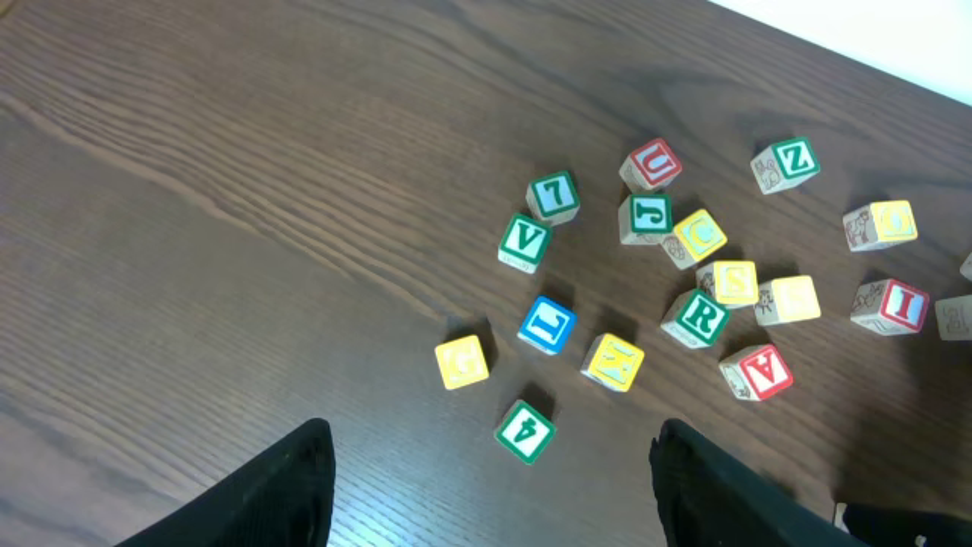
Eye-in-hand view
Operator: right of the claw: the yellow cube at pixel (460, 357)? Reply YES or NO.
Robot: NO
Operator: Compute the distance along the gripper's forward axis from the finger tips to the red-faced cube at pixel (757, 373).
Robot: 19.8 centimetres from the fingertips.
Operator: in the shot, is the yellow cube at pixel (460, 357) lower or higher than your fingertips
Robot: The yellow cube at pixel (460, 357) is higher in the shot.
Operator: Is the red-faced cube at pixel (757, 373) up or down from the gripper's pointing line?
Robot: The gripper should go down.
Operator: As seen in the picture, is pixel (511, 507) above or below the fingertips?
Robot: In the picture, pixel (511, 507) is below the fingertips.
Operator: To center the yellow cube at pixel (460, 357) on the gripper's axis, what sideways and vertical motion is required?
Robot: It's 1.9 centimetres left and 12.4 centimetres down in the gripper's frame.
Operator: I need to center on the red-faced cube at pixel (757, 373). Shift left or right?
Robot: Easy: right.
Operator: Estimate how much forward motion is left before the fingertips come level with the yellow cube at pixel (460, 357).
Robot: 20.3 centimetres forward.
